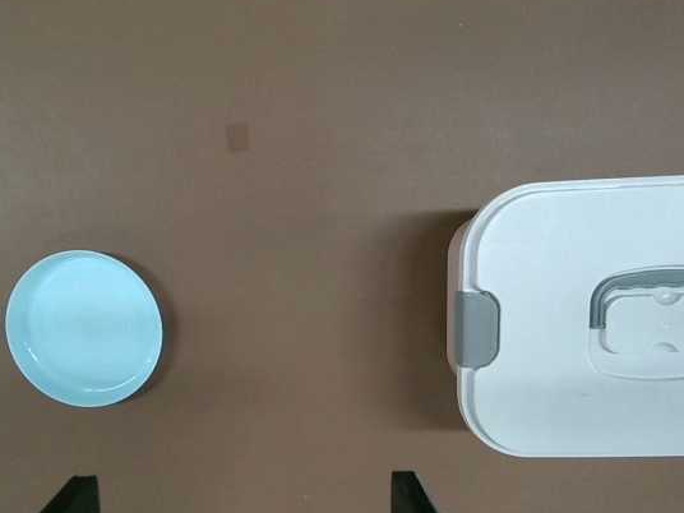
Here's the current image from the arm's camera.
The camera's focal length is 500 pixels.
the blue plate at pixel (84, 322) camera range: 59 cm.
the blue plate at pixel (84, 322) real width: 19 cm.
